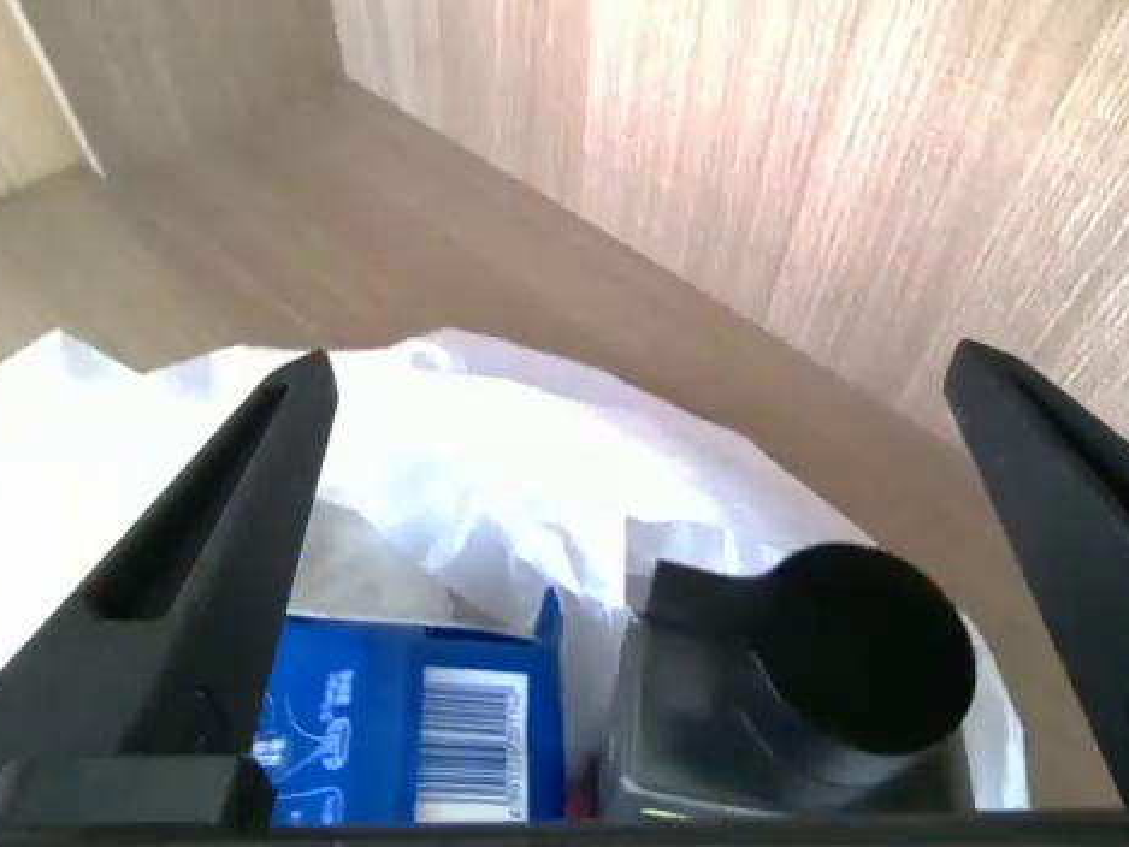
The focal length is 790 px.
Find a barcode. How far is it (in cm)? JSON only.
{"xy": [470, 788], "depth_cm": 17.4}
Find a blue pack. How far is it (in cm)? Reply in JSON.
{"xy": [412, 718], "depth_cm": 17.8}
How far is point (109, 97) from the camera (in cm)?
37.8
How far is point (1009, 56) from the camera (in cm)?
22.1
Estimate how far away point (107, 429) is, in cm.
22.4
